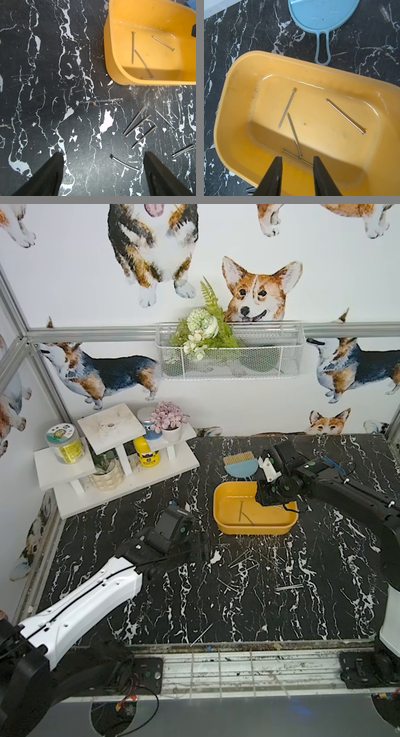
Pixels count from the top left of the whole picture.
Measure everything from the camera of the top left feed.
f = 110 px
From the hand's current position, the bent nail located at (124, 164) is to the right.
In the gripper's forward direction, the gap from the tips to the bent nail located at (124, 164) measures 2.8 inches.
